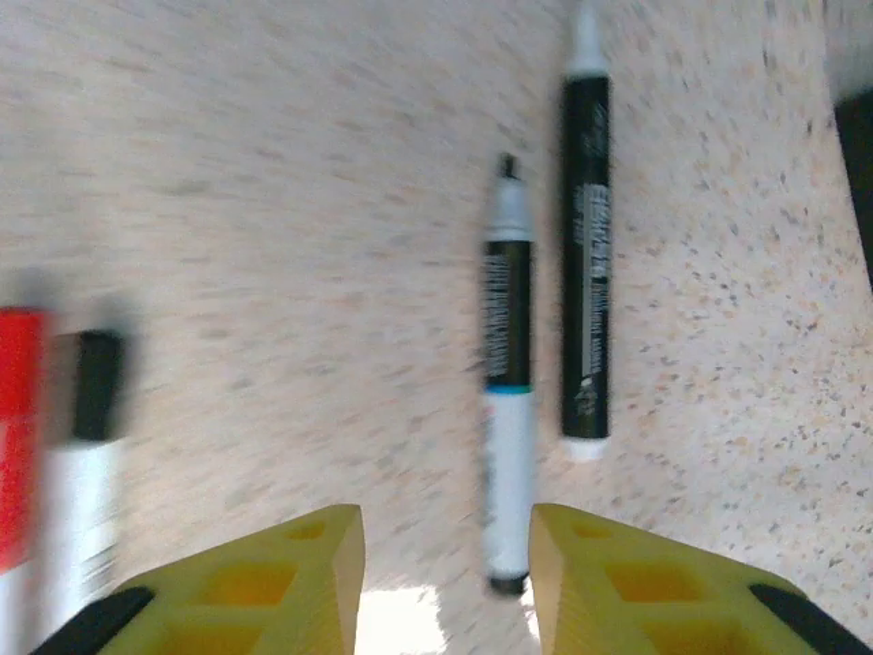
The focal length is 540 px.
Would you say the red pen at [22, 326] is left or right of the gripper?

Left.

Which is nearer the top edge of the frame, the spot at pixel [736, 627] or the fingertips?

The fingertips.

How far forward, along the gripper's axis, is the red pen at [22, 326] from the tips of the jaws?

6.4 cm.

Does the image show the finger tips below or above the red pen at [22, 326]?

Below.

